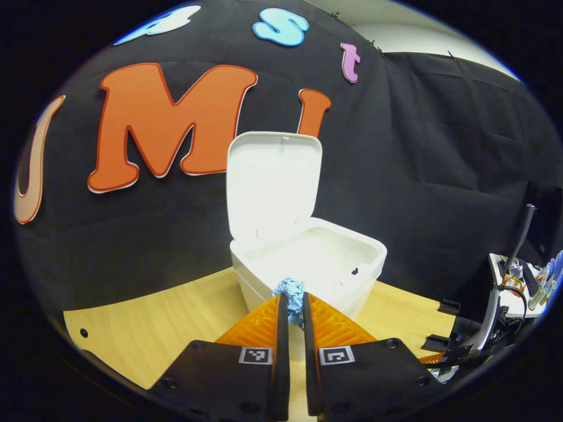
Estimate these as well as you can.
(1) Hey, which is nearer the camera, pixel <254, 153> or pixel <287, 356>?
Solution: Pixel <287, 356>.
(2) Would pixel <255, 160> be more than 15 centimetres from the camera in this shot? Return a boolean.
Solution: True
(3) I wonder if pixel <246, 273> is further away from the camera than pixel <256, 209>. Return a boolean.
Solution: False
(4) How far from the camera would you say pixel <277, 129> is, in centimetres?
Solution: 48.3 centimetres.
